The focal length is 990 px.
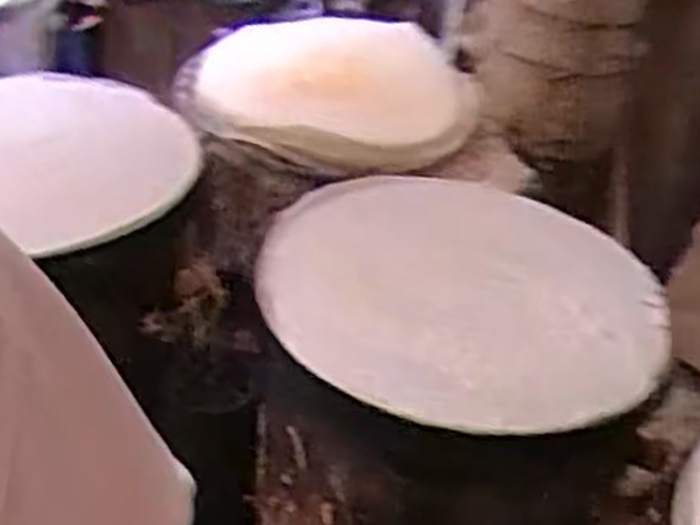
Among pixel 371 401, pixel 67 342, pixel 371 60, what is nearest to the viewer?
pixel 67 342

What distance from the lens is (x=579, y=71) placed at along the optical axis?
1.706m

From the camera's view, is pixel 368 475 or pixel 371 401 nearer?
pixel 371 401

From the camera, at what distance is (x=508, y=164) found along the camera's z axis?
4.237 ft

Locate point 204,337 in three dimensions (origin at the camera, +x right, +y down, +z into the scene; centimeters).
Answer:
(-15.4, 7.9, 105.0)

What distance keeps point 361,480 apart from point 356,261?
0.198m

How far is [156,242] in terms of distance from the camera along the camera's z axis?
3.441ft

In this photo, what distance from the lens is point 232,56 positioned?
146.1 centimetres

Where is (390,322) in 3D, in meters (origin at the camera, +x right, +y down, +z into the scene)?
(0.035, 0.052, 0.857)

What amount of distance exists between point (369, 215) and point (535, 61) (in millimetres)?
872

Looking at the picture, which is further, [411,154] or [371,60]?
[371,60]

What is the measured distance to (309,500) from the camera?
2.992 feet

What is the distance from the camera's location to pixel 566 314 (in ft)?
2.941

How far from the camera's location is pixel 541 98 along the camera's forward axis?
1.766m

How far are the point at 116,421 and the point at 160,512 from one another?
61 mm

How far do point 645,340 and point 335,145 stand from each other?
1.558 feet

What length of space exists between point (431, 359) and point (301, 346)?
0.110m

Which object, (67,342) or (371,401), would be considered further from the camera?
(371,401)

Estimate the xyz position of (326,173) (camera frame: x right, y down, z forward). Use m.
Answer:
(-0.029, -0.108, 1.197)

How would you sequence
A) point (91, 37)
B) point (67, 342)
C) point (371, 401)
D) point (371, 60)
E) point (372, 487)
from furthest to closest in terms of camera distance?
point (91, 37) → point (371, 60) → point (372, 487) → point (371, 401) → point (67, 342)

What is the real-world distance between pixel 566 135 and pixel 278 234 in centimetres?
100.2

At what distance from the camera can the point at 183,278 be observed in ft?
3.417

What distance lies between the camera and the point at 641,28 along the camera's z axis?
1623 mm
